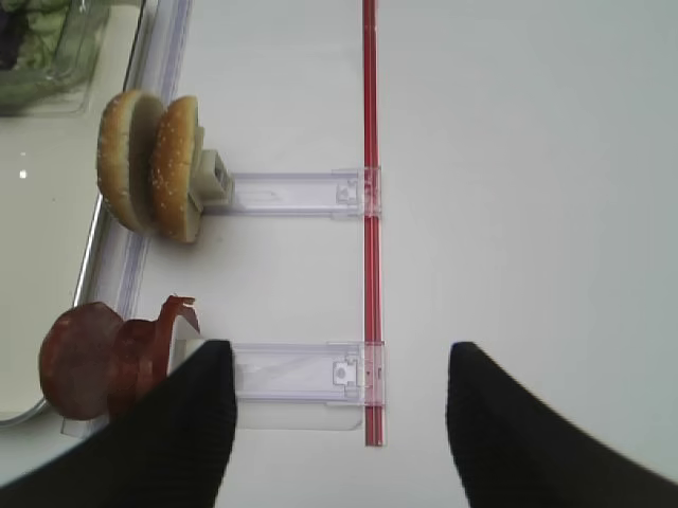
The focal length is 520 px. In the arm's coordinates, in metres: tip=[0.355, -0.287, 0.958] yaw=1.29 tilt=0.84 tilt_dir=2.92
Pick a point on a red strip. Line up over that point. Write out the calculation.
Red strip: pixel (373, 274)
Where the gripper would land: (359, 451)
Error right in the picture ~ 0.011 m
Error up in the picture ~ 0.110 m
Picture right, in the arm's axes = (cos(yaw), sin(yaw)) = (cos(1.29), sin(1.29)) = (0.277, 0.961)
Picture up, in the arm's axes = (-sin(yaw), cos(yaw)) = (-0.961, 0.277)
Move = error right * picture right + error up * picture up = 0.011 * (0.277, 0.961) + 0.110 * (-0.961, 0.277) = (-0.103, 0.041) m
New position = tip + move = (0.355, -0.287) + (-0.103, 0.041) = (0.252, -0.246) m
Distance to move = sqrt((-0.103)**2 + 0.041**2) = 0.111 m
Lined up already (within 0.02 m)? 0.111 >= 0.02, so no
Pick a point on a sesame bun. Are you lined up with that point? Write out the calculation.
Sesame bun: pixel (130, 119)
Where the gripper would land: (359, 451)
Error right in the picture ~ -0.125 m
Error up in the picture ~ 0.167 m
Picture right, in the arm's axes = (cos(yaw), sin(yaw)) = (cos(1.29), sin(1.29)) = (0.277, 0.961)
Picture up, in the arm's axes = (-sin(yaw), cos(yaw)) = (-0.961, 0.277)
Move = error right * picture right + error up * picture up = -0.125 * (0.277, 0.961) + 0.167 * (-0.961, 0.277) = (-0.195, -0.074) m
New position = tip + move = (0.355, -0.287) + (-0.195, -0.074) = (0.160, -0.361) m
Distance to move = sqrt((-0.195)**2 + (-0.074)**2) = 0.209 m
Lined up (within 0.02 m)? 0.209 >= 0.02, so no
